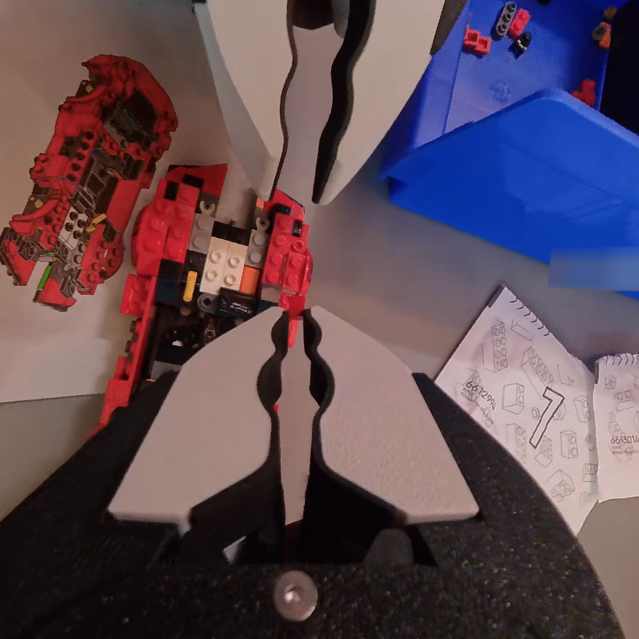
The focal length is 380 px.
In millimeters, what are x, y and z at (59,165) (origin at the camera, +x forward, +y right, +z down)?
(157, -111, -64)

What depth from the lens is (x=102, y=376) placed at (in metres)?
0.15

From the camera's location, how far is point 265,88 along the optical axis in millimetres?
111

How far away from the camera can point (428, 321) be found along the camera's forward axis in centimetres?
21.2

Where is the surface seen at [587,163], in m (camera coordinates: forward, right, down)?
(0.135, 0.090, -0.052)

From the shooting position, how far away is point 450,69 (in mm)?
166

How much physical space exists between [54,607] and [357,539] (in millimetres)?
50

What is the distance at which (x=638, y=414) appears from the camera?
0.25m

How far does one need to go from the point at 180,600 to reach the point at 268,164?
0.12m

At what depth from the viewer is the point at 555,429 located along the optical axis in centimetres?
22.9

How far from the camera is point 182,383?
8.9 cm

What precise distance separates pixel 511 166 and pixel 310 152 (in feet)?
0.32

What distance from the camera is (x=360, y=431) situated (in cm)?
7.8

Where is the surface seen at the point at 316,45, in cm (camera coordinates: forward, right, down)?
(20.4, -0.3, -14.2)

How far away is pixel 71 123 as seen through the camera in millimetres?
161
